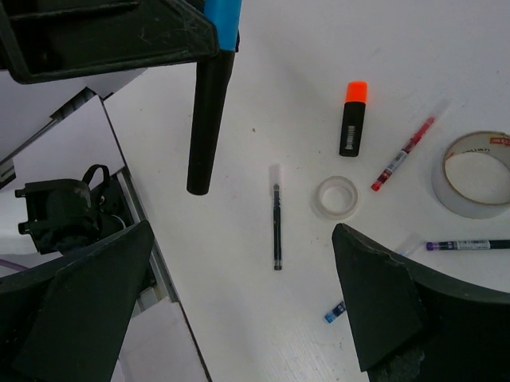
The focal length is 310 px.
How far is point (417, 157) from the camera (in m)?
0.378
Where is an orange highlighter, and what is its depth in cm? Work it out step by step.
Position in the image: (355, 105)
Edges: (342, 117), (363, 120)
Size in pixels = sqrt((363 - 342)**2 + (120 - 117)**2) = 21 px
Actual size ~ 2.6 cm
Depth = focal length * actual size / size in pixels = 310 * 2.6 / 21 = 38.4 cm
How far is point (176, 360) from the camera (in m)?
0.396
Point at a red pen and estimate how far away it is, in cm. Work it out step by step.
Position in the image: (443, 105)
Edges: (373, 190), (448, 99)
Size in pixels = sqrt((448 - 373)**2 + (190 - 99)**2) = 118 px
Actual size ~ 15.0 cm
Depth = focal length * actual size / size in pixels = 310 * 15.0 / 118 = 39.4 cm
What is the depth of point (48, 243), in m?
0.353
